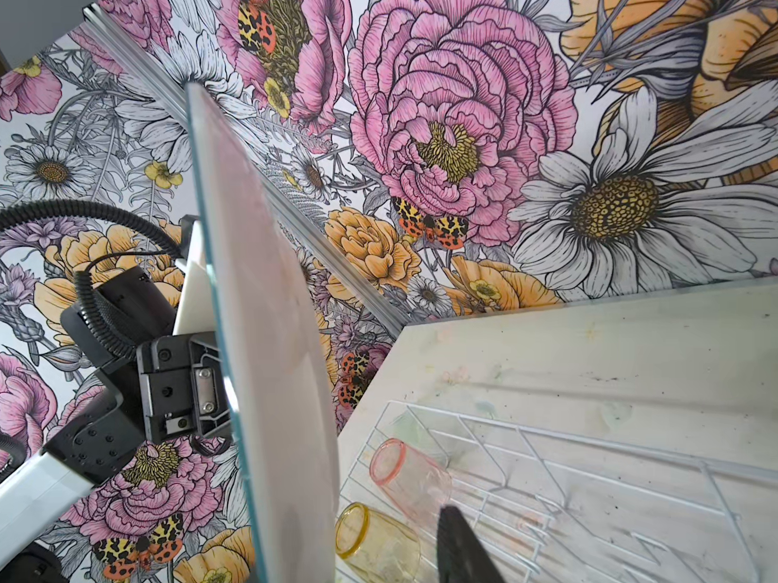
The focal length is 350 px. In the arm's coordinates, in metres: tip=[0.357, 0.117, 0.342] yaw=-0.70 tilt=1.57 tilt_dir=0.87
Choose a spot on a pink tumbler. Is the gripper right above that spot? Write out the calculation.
Pink tumbler: at (407, 475)
Going straight down, the gripper lands at: (367, 526)
Offset right in the image ≈ -0.160 m (measured in the arm's xy plane; from this camera angle, the point appears right of the landing spot)
Offset up in the image ≈ 0.268 m
Image right, in the arm's axes = (cos(yaw), sin(yaw)) = (cos(-0.70), sin(-0.70)) = (0.765, -0.644)
Image up, in the arm's axes = (-sin(yaw), cos(yaw)) = (0.644, 0.765)
Move = offset right * image right + offset up * image up = -0.160 * (0.765, -0.644) + 0.268 * (0.644, 0.765) = (0.050, 0.308) m
Goal = tip + move = (0.357, 0.117) + (0.050, 0.308) = (0.407, 0.425) m
Distance to move = sqrt(0.050^2 + 0.308^2) = 0.312 m
Lined up (within 0.02 m)? 0.312 >= 0.02, so no
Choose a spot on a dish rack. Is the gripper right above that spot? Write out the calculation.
Dish rack: at (622, 532)
Going straight down, the gripper lands at: (367, 526)
Offset right in the image ≈ 0.017 m
Offset up in the image ≈ 0.154 m
Image right, in the arm's axes = (cos(yaw), sin(yaw)) = (cos(-0.70), sin(-0.70)) = (0.765, -0.644)
Image up, in the arm's axes = (-sin(yaw), cos(yaw)) = (0.644, 0.765)
Move = offset right * image right + offset up * image up = 0.017 * (0.765, -0.644) + 0.154 * (0.644, 0.765) = (0.112, 0.107) m
Goal = tip + move = (0.357, 0.117) + (0.112, 0.107) = (0.469, 0.224) m
Distance to move = sqrt(0.112^2 + 0.107^2) = 0.155 m
Lined up (within 0.02 m)? 0.155 >= 0.02, so no
